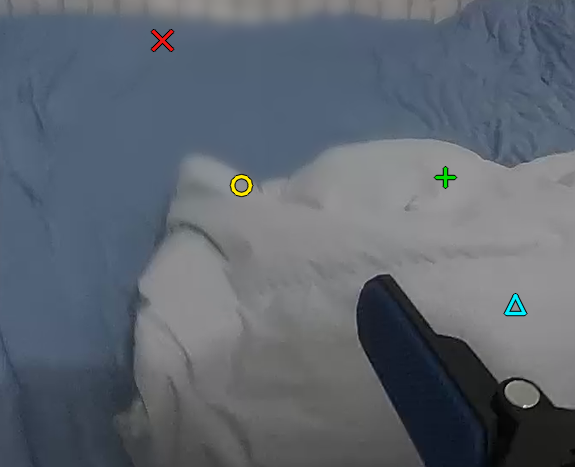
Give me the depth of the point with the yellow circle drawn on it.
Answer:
0.515 metres.
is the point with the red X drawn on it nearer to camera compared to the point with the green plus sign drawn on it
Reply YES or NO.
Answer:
NO.
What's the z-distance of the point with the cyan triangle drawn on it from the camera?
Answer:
0.363 metres.
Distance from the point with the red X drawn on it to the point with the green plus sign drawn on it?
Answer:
0.899 metres.
